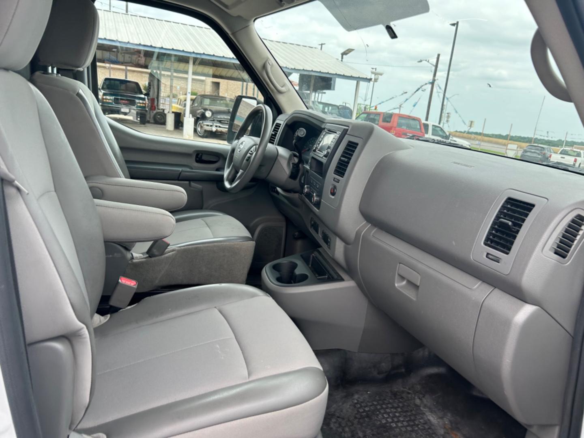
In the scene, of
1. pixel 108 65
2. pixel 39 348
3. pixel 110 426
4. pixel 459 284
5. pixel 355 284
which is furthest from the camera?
pixel 108 65

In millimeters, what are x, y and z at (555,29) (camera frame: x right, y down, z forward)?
(451, -324, 814)

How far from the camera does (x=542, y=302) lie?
3.37ft

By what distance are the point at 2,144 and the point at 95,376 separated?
0.46 m

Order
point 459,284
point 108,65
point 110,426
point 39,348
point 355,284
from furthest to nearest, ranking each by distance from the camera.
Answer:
point 108,65, point 355,284, point 459,284, point 110,426, point 39,348

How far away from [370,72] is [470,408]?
1.54 m

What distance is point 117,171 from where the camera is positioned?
6.84 feet

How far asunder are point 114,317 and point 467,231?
1.01 m

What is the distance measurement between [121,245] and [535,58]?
133 cm

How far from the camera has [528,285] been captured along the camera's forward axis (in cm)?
102

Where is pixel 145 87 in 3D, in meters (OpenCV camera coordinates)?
(-0.92, -0.82, 2.98)

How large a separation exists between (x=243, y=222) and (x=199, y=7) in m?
1.27

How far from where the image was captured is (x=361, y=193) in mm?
1742

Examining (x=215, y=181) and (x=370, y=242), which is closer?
(x=370, y=242)

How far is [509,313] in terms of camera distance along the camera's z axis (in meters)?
1.07

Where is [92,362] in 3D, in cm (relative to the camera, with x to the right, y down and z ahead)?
(-37, 27, 88)

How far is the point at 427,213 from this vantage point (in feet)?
4.56

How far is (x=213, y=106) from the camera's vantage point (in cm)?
307

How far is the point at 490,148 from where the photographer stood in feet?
5.76

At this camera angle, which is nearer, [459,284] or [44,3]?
[44,3]

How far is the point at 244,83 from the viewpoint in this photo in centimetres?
298

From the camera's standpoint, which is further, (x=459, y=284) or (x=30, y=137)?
(x=459, y=284)

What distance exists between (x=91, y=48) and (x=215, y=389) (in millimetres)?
1633
